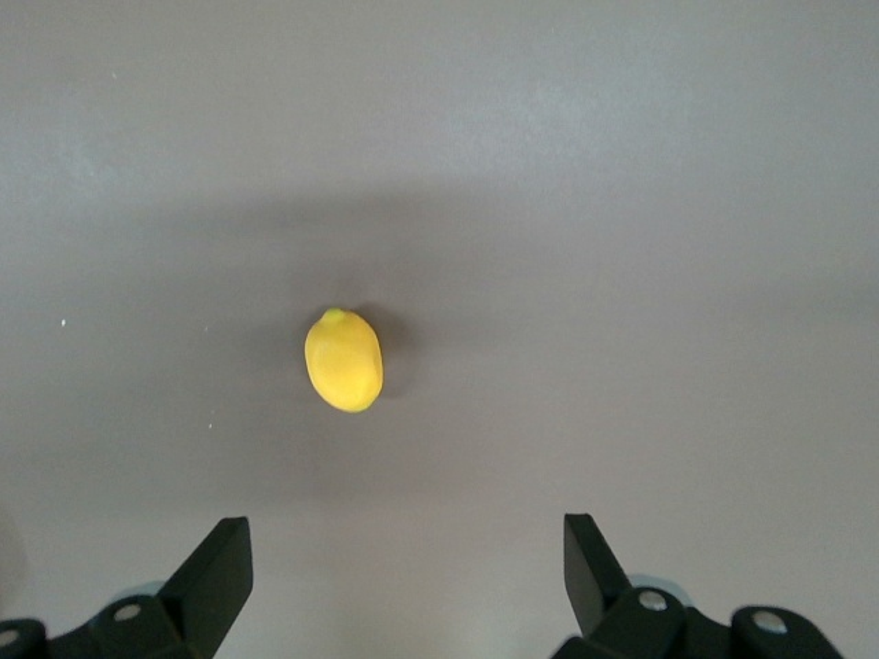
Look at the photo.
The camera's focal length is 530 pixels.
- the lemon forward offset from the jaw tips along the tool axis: 0.270 meters.
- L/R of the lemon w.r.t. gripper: Left.
